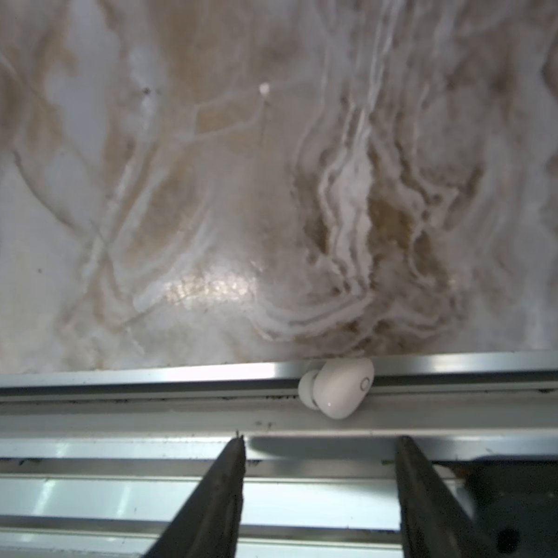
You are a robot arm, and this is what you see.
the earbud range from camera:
4 in
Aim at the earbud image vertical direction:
up
